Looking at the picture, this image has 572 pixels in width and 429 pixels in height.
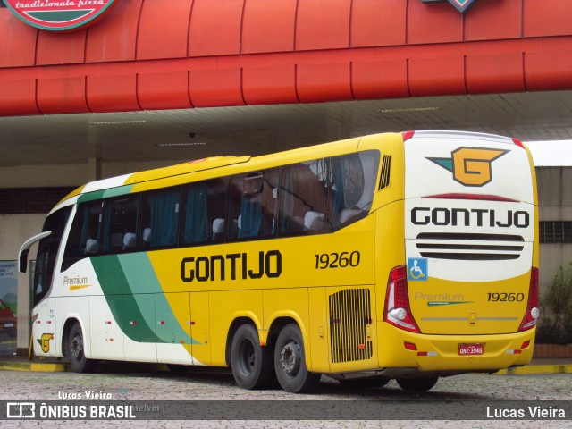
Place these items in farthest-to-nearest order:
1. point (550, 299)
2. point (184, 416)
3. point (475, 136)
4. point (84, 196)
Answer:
1. point (550, 299)
2. point (84, 196)
3. point (475, 136)
4. point (184, 416)

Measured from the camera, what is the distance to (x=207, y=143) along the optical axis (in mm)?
26000

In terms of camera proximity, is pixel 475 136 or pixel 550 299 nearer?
pixel 475 136

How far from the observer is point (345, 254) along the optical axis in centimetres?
1391

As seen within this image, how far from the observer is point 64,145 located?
85.9 ft

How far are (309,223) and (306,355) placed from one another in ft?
5.92

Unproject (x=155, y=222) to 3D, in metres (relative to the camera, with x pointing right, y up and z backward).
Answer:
(-2.25, -0.15, -18.30)

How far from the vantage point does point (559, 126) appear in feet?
77.3

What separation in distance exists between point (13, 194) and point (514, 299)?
18.8 m

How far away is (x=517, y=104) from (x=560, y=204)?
5.78 m

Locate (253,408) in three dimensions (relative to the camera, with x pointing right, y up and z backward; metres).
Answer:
(-0.39, -2.35, -12.79)

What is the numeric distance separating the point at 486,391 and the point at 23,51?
12.0 metres

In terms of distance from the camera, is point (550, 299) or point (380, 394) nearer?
point (380, 394)

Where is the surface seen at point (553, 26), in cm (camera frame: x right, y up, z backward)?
(480, 338, -1900)

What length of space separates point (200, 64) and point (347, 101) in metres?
3.01

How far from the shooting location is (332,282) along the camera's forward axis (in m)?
14.2

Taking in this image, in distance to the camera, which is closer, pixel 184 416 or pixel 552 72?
pixel 184 416

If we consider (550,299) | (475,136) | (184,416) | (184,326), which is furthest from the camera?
(550,299)

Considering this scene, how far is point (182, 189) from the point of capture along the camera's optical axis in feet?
58.3

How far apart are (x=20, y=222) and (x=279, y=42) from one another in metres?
11.9

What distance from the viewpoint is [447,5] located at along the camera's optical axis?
19609 mm

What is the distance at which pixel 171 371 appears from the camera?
2170 cm

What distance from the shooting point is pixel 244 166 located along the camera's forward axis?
1636 centimetres
